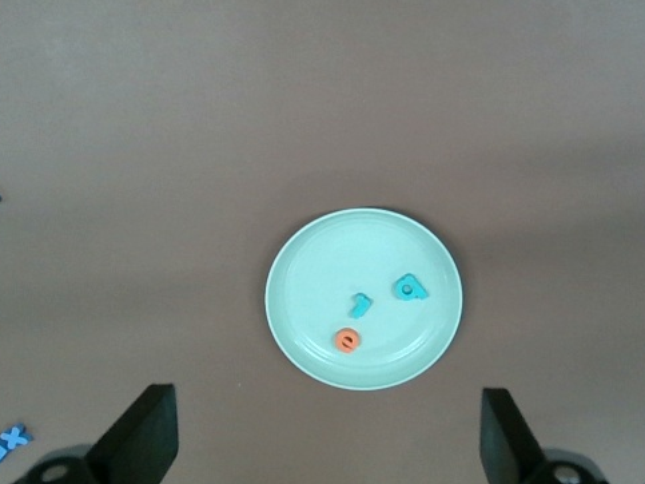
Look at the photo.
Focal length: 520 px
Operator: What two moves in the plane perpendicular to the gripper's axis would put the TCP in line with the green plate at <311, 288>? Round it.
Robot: Go 4 centimeters left and 6 centimeters down.
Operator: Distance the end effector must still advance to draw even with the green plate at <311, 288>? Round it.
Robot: 37 centimeters or so.
